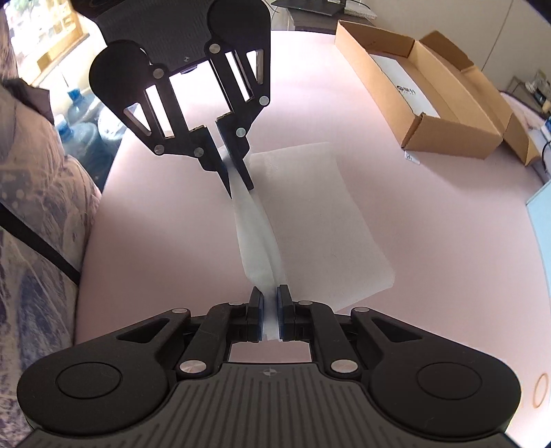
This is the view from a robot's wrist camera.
is the point at (361, 289) closer than 93 millimetres to the camera
Write 1 for yes and 0 for no.
Answer:
0
Roughly how far is the point at (181, 183) from the point at (433, 64) in the actual scene in millimetres? Just the number.
Answer:
447
If I'm looking through this camera, how far away is the point at (108, 68) in millimetres? Just the number.
Answer:
117
Where along the depth axis is the point at (406, 258), counting from the camera in millimetres? Just the number.
Answer:
189
